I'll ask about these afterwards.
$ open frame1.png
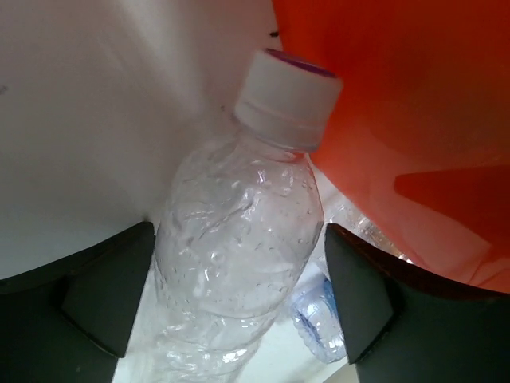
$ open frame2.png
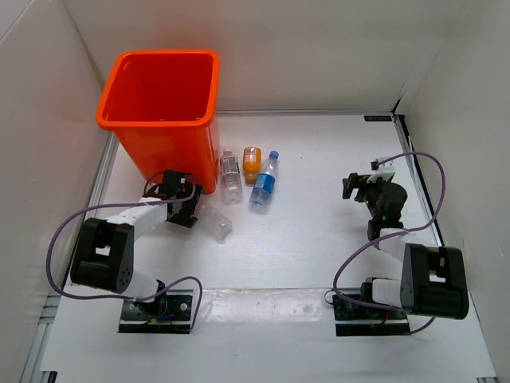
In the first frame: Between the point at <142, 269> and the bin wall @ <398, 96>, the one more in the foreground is the bin wall @ <398, 96>.
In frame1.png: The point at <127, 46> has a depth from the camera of 0.100 m.
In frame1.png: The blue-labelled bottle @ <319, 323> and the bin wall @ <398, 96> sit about 0.252 m from each other.
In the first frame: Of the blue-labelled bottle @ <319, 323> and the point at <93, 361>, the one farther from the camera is the blue-labelled bottle @ <319, 323>.
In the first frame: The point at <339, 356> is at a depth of 0.285 m.
